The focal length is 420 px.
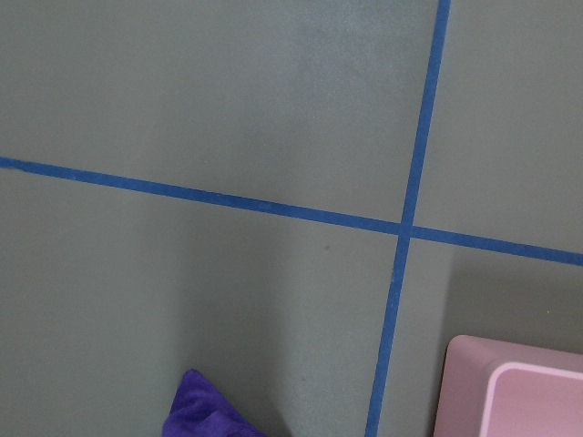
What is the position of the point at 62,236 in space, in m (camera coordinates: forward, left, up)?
(0.368, 0.201, -0.017)

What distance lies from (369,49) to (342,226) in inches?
6.02

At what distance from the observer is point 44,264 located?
368mm

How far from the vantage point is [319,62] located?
36.1 cm

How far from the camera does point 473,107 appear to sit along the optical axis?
356mm

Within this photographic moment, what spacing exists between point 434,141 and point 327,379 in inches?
8.70

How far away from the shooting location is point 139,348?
1.194 ft

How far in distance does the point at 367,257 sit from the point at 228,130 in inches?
6.36

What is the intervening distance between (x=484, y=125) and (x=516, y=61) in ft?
0.199

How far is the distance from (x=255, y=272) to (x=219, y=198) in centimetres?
7.1

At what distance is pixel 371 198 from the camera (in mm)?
358

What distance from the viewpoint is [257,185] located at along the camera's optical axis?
36.2cm

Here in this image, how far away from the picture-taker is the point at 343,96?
360 mm

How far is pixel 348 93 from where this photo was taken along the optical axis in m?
0.360

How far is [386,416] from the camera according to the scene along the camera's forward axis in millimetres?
354

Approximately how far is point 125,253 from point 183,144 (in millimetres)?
108

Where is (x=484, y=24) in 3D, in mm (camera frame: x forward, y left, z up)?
(356, -162, 164)

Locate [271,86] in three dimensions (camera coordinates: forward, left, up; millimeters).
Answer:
(363, 18, 112)
